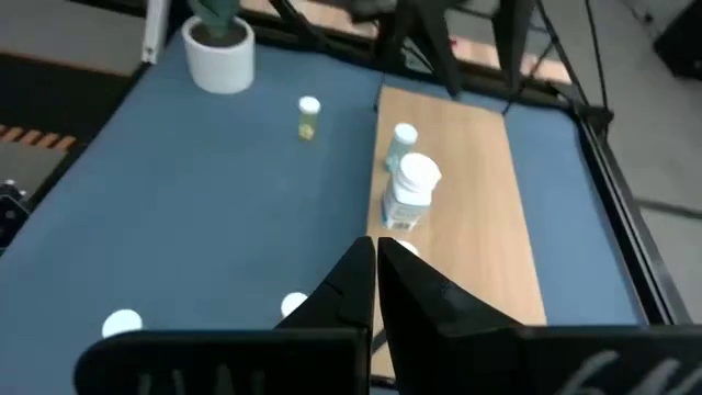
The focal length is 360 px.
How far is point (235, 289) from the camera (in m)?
0.372
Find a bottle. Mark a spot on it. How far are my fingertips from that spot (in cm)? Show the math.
Where the fingertips would meet: at (383, 257), depth: about 10.9 cm
Bottle: at (415, 177), depth: about 33.5 cm
Ahead = object depth - fingertip depth = 33.5 - 10.9 = 22.6 cm
Right of the fingertips: about 5.2 cm
Down from the fingertips: about -3.6 cm
Distance = sqrt(ahead^2 + right^2 + down^2) = sqrt(22.6^2 + 5.2^2 + (-3.6)^2) = 23.5 cm
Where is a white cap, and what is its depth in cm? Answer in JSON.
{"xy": [310, 104], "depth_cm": 47.2}
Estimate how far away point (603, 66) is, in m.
2.523
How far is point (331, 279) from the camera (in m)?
0.077
